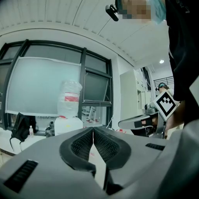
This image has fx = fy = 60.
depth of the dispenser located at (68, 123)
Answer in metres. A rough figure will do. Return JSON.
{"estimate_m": 0.6}
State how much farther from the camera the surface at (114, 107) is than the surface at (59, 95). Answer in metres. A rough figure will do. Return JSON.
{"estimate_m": 1.1}
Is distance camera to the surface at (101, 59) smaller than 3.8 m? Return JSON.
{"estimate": true}
